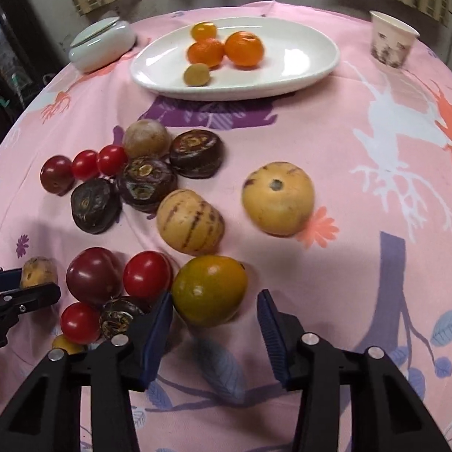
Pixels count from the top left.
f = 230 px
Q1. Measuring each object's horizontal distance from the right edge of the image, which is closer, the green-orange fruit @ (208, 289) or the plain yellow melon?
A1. The plain yellow melon

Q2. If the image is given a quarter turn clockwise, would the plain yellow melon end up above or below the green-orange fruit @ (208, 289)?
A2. Below

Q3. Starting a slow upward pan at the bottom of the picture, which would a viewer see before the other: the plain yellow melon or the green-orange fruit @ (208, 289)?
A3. The green-orange fruit

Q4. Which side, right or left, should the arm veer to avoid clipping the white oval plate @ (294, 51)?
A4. Left

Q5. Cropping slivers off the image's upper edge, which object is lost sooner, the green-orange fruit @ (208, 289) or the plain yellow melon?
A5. The plain yellow melon

